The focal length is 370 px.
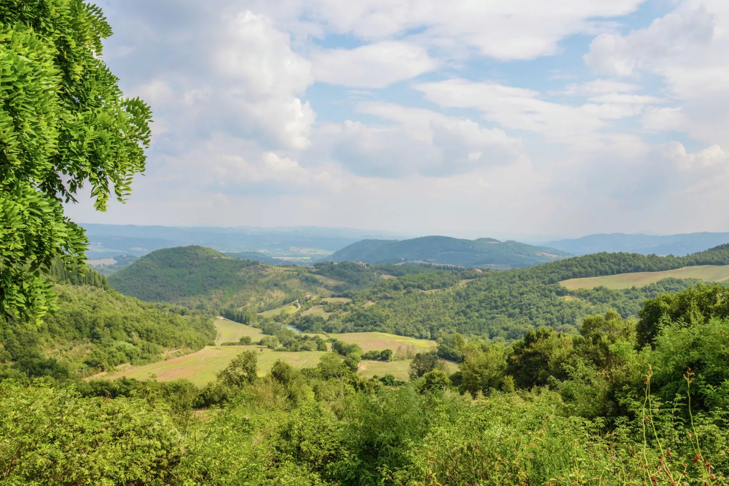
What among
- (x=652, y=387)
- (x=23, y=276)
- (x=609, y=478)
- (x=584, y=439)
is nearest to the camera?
(x=23, y=276)

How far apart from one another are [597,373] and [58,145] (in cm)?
2201

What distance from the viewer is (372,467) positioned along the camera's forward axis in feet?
44.4

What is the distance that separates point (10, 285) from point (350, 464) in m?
12.5

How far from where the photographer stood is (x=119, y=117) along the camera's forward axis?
198 inches

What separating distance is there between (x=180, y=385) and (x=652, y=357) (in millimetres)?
47470

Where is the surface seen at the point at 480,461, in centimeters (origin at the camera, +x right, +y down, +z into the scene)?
(198, 372, 623)

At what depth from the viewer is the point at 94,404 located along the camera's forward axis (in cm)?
1062

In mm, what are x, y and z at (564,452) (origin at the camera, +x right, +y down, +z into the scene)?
(3200, 3345, 5848)

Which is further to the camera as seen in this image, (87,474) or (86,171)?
(87,474)

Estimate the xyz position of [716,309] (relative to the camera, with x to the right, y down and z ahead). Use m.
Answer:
(23.31, 4.38, 24.23)

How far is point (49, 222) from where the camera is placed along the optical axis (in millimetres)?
3992

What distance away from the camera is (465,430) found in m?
8.50

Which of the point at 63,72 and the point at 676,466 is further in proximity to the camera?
the point at 676,466

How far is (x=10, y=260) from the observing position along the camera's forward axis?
3844mm

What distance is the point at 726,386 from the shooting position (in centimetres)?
952

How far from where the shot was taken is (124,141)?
16.4ft

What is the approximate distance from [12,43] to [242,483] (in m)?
9.37

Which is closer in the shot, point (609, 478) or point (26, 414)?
point (609, 478)

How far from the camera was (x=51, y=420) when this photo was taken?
28.8 feet

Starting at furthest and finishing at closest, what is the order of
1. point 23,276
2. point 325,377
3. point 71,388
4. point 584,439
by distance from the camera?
1. point 325,377
2. point 71,388
3. point 584,439
4. point 23,276

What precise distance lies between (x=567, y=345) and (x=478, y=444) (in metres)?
37.8

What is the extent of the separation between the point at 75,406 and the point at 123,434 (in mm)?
1552
